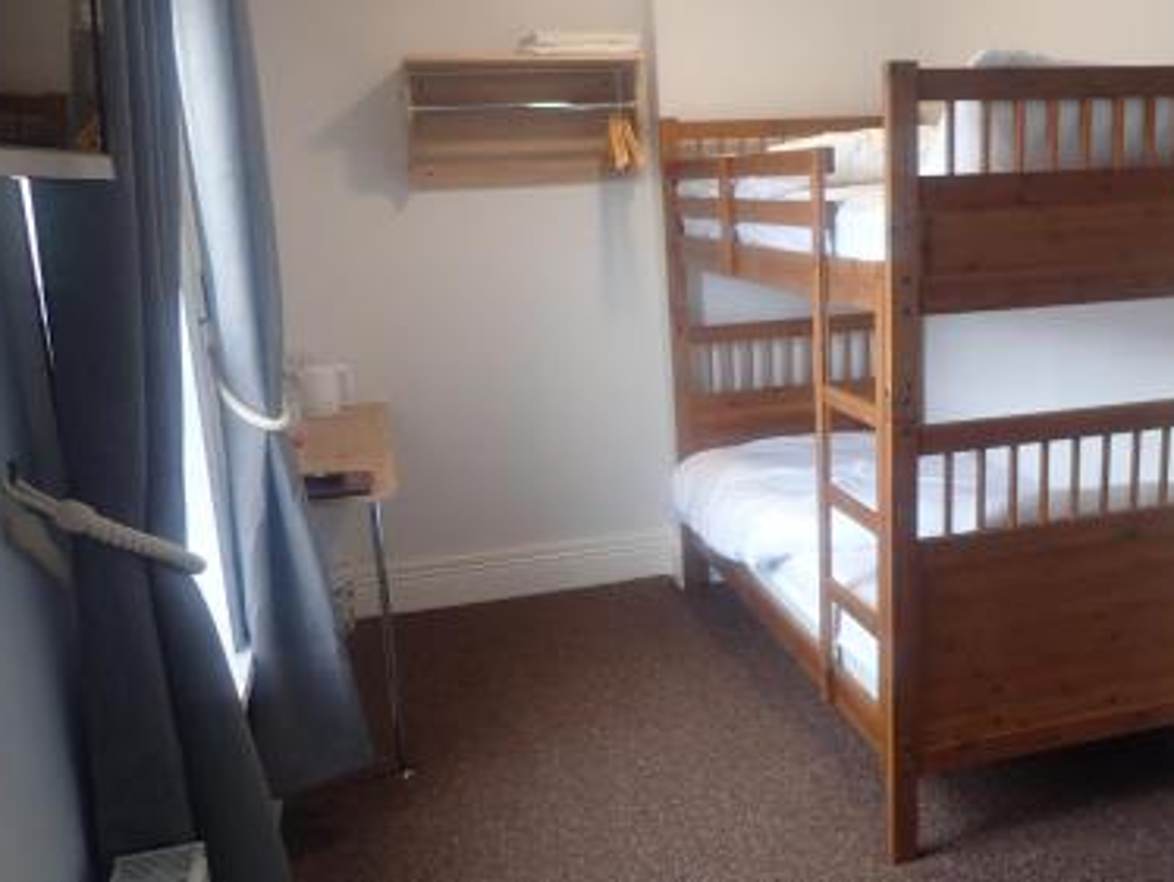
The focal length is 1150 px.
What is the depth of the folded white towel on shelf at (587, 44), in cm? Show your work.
Edges: (520, 41), (642, 45)
Actual size ≈ 36.5 cm
Size in the image = sqrt((642 - 520)^2 + (45 - 41)^2) = 122 px
Distance = focal length * actual size / size in the image = 1150 * 36.5 / 122 = 344.1 cm
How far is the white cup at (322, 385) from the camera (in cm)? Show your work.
Edges: (297, 387), (354, 387)
Actual size ≈ 16.0 cm
Size in the image = 354 - 297 = 57 px
Distance = focal length * actual size / size in the image = 1150 * 16.0 / 57 = 322.8 cm
